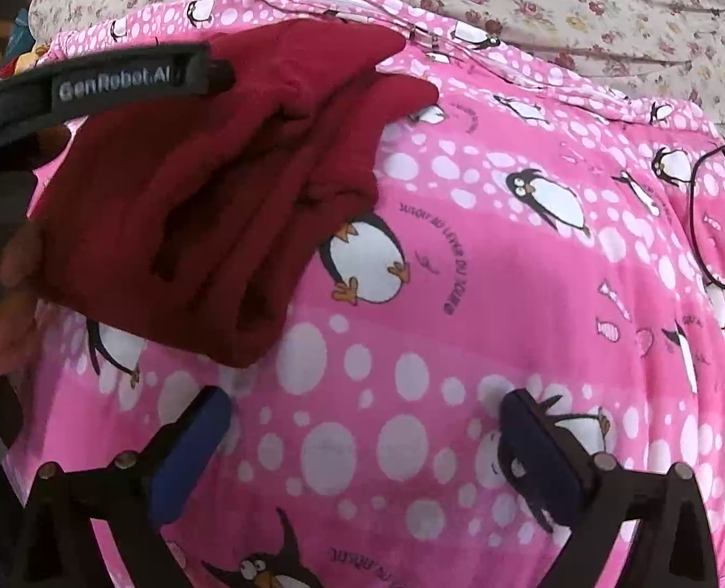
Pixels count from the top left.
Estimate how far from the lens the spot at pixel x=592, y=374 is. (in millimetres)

108 millimetres.

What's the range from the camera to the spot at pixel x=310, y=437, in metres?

0.10 metres.

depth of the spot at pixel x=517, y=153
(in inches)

7 inches.

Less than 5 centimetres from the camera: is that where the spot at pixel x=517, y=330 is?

Nope.

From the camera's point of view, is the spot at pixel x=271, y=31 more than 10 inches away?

Nope.

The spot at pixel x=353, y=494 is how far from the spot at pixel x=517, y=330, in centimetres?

9 centimetres.

